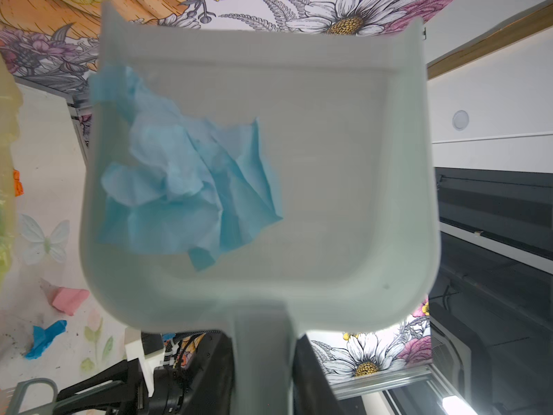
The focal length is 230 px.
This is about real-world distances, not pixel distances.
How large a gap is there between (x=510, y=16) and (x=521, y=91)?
370 millimetres

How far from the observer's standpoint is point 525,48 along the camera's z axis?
1.284 meters

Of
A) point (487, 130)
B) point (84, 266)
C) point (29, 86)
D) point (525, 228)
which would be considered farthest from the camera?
point (525, 228)

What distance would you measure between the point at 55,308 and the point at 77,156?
320mm

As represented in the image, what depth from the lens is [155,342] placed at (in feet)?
1.055

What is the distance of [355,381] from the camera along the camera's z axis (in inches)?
34.58

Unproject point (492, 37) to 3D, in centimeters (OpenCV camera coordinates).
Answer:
(122.6, -90.7, 137.3)

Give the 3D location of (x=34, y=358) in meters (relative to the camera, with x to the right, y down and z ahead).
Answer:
(-0.392, 0.228, 0.361)

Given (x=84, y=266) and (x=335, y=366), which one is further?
(x=335, y=366)

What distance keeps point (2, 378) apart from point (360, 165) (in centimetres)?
54.6

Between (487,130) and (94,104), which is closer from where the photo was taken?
(94,104)

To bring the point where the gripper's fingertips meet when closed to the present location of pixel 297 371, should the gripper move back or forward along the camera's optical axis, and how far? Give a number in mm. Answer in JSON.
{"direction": "back", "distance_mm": 22}

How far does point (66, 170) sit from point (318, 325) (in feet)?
2.123

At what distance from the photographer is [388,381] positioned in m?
0.871

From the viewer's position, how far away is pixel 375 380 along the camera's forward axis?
879 mm

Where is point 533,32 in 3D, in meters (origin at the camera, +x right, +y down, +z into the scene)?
(1.272, -0.812, 1.212)

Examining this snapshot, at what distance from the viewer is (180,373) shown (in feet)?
1.210

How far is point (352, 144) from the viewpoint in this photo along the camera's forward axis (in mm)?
94

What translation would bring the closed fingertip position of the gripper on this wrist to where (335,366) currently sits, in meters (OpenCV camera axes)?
(0.212, 0.481, 0.767)

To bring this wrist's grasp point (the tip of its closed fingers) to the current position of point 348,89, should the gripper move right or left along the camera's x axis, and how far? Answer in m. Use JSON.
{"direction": "right", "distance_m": 0.036}

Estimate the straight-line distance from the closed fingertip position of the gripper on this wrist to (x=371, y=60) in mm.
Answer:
114

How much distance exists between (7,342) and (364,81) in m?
0.556

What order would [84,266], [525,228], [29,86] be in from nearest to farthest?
[84,266] → [29,86] → [525,228]

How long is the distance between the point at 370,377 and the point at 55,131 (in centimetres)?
117.0

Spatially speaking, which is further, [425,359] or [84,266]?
[425,359]

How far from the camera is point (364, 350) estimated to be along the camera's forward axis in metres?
0.859

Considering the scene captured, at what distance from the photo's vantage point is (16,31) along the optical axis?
0.313m
